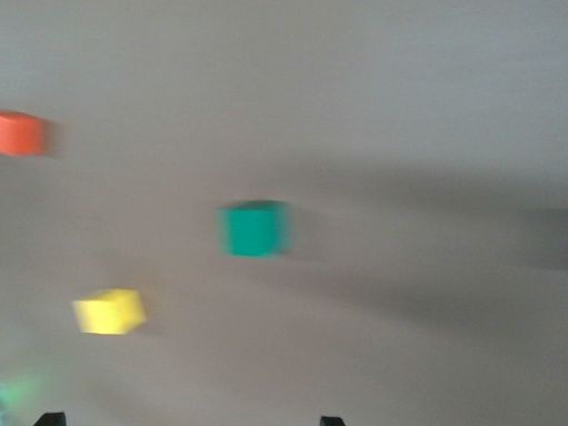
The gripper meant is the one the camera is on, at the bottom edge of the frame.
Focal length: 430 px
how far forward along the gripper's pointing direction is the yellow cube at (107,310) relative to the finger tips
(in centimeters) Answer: Roughly 41.2cm.
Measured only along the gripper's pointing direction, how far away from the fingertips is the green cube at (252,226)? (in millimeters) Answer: Around 273mm to go.
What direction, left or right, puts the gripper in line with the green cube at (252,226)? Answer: The green cube at (252,226)? right.
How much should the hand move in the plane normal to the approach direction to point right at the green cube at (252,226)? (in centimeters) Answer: It's 4.1cm right and 7.0cm up in the gripper's frame.
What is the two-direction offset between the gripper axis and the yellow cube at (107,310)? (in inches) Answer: Move the gripper 5.6in left and 1.8in down.
